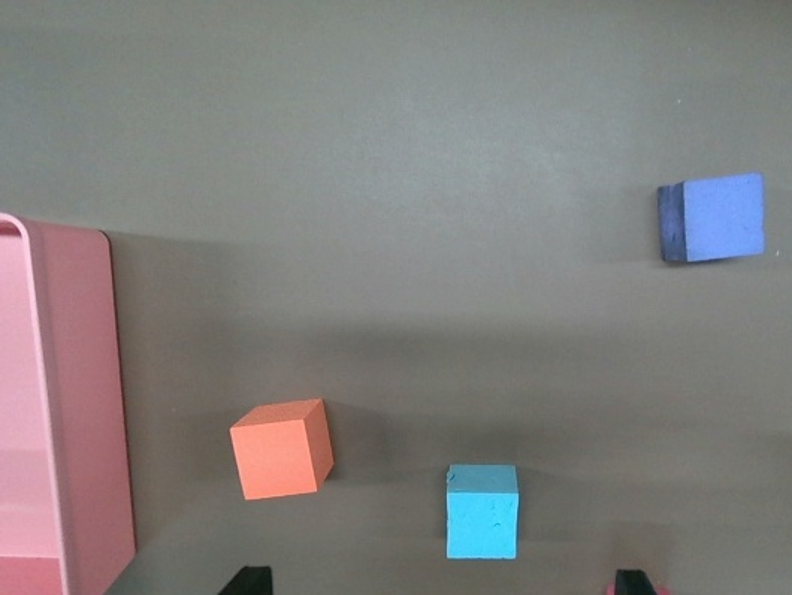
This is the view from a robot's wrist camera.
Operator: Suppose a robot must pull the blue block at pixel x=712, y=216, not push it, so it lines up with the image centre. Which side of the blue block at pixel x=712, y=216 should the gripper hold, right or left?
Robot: Left.
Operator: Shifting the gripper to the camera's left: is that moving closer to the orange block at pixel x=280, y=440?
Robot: Yes.
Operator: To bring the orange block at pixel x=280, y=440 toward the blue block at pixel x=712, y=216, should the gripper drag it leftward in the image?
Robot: No.
